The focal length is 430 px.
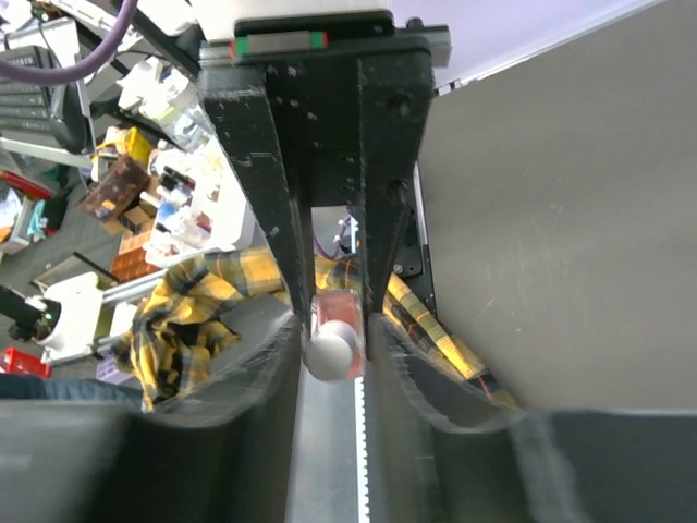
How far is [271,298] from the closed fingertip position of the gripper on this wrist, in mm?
611

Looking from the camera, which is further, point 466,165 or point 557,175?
point 466,165

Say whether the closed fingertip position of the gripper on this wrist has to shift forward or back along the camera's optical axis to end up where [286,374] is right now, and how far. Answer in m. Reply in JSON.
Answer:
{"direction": "back", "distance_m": 0.053}

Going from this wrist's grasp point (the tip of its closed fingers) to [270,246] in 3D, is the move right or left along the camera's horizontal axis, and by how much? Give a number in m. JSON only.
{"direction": "left", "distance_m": 0.026}

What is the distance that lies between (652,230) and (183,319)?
0.66 meters

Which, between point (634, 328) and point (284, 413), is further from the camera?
point (634, 328)

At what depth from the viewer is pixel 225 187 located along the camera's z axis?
88.6 cm

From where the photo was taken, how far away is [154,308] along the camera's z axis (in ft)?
2.19

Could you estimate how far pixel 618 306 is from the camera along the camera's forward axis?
487 millimetres

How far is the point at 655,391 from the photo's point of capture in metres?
0.44

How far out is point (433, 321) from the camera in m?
0.52

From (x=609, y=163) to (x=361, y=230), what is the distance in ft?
1.74

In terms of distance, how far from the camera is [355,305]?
0.17 metres

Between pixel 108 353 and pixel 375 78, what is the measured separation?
0.99 meters

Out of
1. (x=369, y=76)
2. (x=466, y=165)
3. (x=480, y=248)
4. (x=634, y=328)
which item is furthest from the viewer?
(x=466, y=165)

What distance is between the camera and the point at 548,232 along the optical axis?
1.837 feet

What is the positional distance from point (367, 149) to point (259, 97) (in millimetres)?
38

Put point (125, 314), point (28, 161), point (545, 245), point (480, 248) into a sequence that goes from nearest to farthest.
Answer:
point (545, 245)
point (480, 248)
point (125, 314)
point (28, 161)

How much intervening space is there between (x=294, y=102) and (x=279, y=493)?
11.7cm

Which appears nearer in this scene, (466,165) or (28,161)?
(466,165)

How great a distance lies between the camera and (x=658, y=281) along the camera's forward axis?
47.6 centimetres

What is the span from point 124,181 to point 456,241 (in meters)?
2.08

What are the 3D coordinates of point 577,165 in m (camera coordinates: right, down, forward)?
(0.312, -0.136, 0.576)

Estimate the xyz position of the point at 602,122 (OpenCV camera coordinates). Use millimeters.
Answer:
(350, -196, 581)

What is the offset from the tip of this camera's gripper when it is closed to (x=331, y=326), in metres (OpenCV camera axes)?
(-0.002, 0.002, 0.008)

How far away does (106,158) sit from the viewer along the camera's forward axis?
240.4 cm

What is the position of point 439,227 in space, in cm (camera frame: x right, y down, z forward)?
(13.8, -5.7, 64.7)
